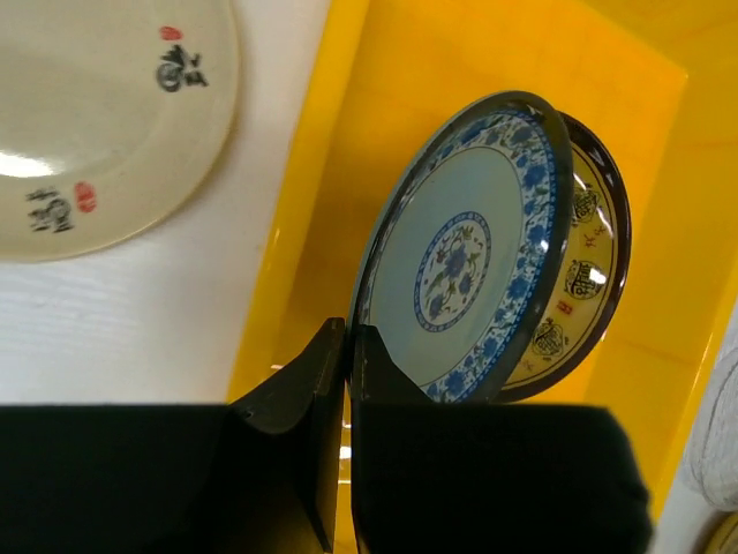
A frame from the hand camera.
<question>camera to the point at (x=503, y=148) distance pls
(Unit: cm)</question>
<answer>~16.4 cm.</answer>
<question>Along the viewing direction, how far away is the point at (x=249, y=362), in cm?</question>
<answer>~15.2 cm.</answer>
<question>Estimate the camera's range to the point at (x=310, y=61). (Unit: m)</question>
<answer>~0.198 m.</answer>
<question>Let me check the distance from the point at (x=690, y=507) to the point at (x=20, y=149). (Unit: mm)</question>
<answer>~496 mm.</answer>
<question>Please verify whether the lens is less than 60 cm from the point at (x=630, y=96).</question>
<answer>Yes.</answer>
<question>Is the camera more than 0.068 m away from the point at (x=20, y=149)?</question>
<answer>Yes.</answer>
